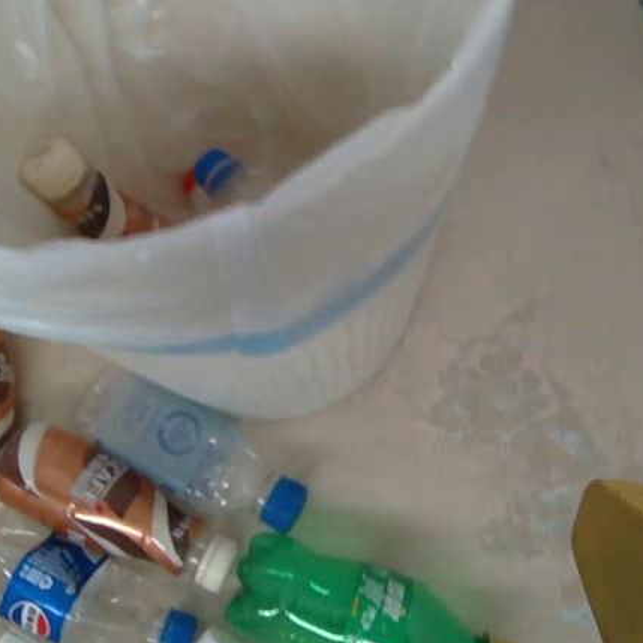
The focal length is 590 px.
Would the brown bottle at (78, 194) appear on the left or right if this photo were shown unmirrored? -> Left
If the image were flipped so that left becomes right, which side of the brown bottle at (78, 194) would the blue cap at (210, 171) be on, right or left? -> Left
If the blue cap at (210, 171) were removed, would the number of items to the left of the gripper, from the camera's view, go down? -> Yes
